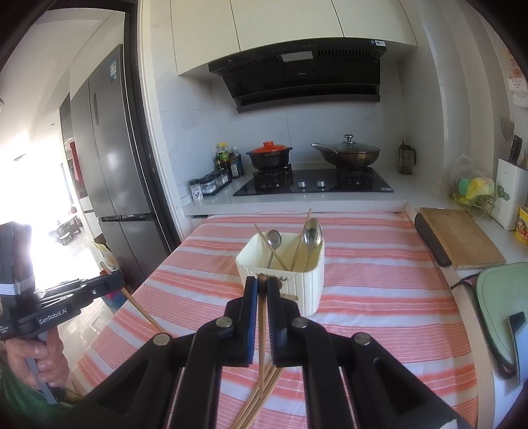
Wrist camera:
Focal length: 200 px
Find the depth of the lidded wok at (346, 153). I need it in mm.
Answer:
Approx. 791 millimeters.
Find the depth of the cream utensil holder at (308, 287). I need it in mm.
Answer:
Approx. 342 millimeters.
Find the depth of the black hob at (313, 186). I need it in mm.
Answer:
Approx. 907 millimeters.
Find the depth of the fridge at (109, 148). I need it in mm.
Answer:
Approx. 877 millimeters.
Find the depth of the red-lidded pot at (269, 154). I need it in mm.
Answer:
Approx. 967 millimeters.
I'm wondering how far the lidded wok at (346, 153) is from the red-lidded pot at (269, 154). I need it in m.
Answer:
Approx. 0.380 meters.
